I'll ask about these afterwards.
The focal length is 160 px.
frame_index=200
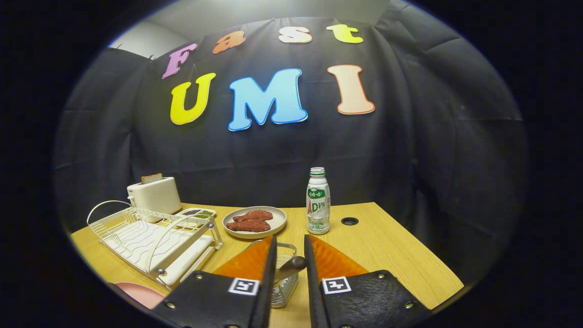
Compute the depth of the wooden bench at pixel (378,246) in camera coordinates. 285 mm
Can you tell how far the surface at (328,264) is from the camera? 84 mm
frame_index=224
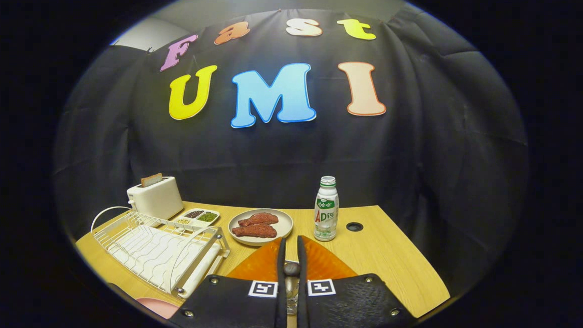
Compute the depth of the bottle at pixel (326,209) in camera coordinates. 365 mm
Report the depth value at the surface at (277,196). 645 mm
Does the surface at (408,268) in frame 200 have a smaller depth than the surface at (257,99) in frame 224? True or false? True
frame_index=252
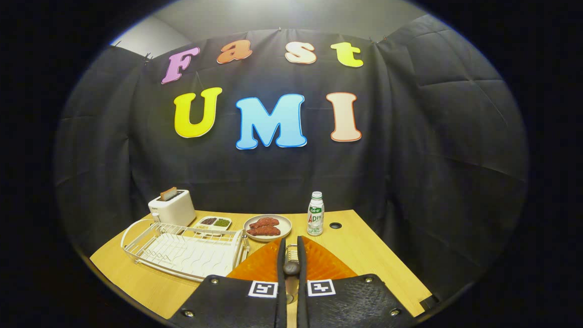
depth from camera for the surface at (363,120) 769 mm
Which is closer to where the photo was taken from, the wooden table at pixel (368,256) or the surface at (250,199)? The wooden table at pixel (368,256)
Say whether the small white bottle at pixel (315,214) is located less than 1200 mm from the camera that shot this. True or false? True
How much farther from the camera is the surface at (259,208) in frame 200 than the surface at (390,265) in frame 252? 223 mm
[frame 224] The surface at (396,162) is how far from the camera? 580 mm
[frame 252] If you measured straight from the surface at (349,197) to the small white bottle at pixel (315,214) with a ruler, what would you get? 342 mm
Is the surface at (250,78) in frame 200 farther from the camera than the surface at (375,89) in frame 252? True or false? False
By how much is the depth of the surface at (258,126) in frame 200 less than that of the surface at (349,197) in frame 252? 169 mm
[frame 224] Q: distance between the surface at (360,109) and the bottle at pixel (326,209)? 453 mm
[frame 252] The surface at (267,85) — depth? 743 mm
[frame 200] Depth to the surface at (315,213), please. 383 mm
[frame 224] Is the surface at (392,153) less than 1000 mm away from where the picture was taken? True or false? True
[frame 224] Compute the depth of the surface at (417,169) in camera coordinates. 578 mm
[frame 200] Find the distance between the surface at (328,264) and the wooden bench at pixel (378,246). 299 mm
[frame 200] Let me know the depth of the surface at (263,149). 649 mm
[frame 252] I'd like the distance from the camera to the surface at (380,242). 467 mm
